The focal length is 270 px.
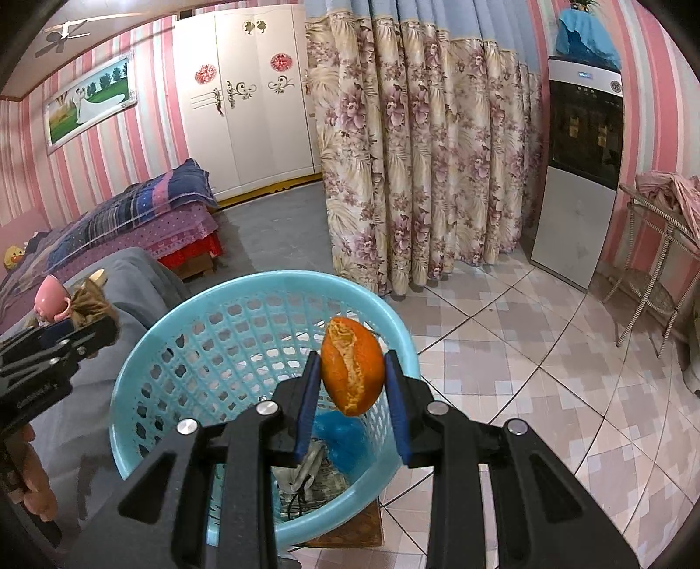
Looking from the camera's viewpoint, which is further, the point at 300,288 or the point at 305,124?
the point at 305,124

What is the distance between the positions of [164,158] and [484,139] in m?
3.08

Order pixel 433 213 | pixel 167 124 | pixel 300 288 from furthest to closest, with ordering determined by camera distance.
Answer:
pixel 167 124, pixel 433 213, pixel 300 288

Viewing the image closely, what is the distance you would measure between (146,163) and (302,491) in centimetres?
332.7

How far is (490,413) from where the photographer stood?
582mm

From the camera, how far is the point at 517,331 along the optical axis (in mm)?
795

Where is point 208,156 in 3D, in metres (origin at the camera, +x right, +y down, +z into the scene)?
(-1.321, -1.214, 2.049)

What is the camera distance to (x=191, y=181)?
108.8 cm

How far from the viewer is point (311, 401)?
0.09 metres

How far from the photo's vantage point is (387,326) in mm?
198

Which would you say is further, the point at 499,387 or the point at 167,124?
the point at 167,124

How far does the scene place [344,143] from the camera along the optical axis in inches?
23.93

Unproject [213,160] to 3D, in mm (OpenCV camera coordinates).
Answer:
(-1284, -1189, 2091)

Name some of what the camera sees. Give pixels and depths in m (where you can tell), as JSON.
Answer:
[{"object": "metal rack", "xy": [656, 262]}, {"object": "orange peel", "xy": [352, 372], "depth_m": 0.106}]

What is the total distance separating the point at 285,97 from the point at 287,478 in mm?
2861

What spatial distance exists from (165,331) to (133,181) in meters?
3.20

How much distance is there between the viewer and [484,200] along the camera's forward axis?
0.88m

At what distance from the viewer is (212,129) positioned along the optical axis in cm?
193.7
